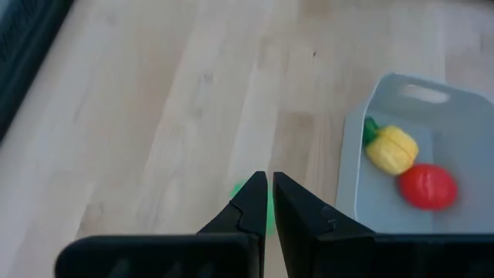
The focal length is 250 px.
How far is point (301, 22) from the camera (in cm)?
35.2
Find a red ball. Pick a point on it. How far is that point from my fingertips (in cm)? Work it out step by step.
Where the fingertips would meet: pixel (272, 185), depth ≈ 11.0 cm
Red ball: pixel (428, 184), depth ≈ 27.0 cm
Ahead = object depth − fingertip depth = 27.0 − 11.0 = 16.0 cm
Right of the fingertips ≈ 18.5 cm
Down from the fingertips ≈ 2.8 cm
Straight-line distance = √(ahead² + right² + down²) = √(16.0² + 18.5² + 2.8²) = 24.6 cm
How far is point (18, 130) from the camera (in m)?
0.280
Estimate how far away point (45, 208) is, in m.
0.263
